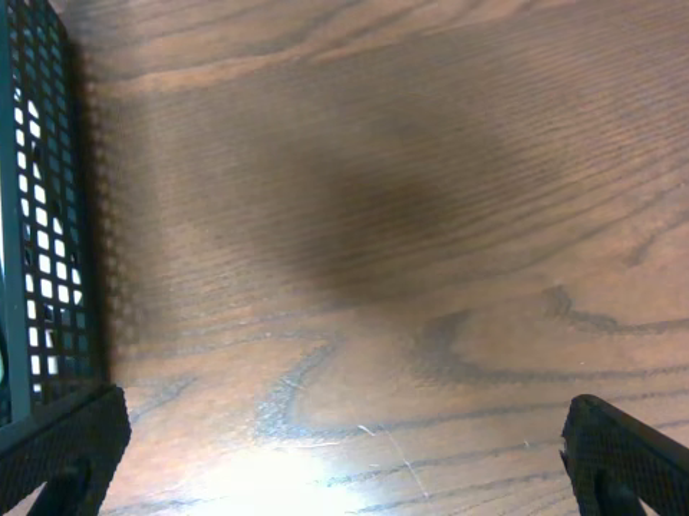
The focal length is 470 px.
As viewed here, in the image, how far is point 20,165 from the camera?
0.717 feet

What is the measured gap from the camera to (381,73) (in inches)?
11.83

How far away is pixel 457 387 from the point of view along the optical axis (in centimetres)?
25.4

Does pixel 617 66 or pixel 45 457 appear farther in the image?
pixel 617 66

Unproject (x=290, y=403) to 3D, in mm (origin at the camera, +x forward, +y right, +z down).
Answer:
(255, -29, 80)

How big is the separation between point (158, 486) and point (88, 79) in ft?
0.847

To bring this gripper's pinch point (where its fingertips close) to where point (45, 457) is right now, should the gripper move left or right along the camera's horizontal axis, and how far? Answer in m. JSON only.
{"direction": "left", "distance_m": 0.046}

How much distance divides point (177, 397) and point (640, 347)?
258 millimetres

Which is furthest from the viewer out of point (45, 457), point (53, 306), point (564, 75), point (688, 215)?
point (564, 75)

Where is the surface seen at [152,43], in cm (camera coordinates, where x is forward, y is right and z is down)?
(31.1, -12.9, -14.5)

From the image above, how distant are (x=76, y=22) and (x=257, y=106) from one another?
0.146 m

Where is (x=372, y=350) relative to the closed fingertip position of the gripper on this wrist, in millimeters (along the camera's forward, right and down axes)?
(166, 16, 17)

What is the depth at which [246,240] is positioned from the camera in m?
0.278

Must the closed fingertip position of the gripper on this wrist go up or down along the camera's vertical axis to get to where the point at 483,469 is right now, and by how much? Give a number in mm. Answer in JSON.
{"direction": "down", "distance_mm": 77}

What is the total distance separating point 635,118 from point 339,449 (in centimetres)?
26.7

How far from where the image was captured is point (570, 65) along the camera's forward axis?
29.8 centimetres

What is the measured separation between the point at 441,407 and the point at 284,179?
160 millimetres

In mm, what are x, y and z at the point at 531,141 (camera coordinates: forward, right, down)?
(287, 116, -72)

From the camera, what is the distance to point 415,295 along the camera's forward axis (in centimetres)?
26.7

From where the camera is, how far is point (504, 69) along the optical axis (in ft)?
0.979

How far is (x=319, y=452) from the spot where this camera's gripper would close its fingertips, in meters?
0.170

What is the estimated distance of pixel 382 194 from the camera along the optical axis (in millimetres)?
281

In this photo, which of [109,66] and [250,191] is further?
[109,66]

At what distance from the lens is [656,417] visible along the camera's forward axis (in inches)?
9.75

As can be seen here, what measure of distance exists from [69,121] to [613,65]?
344 mm

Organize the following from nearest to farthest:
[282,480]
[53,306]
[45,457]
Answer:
[45,457] → [53,306] → [282,480]

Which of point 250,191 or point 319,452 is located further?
point 250,191
